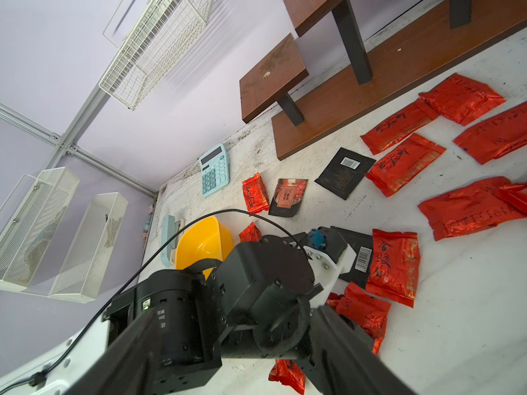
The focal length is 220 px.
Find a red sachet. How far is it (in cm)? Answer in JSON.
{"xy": [462, 97], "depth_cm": 33.8}
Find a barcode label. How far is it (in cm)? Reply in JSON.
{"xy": [363, 257], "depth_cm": 35.4}
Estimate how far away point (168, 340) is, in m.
0.162
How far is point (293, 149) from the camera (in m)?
0.544
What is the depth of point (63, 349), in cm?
19.1
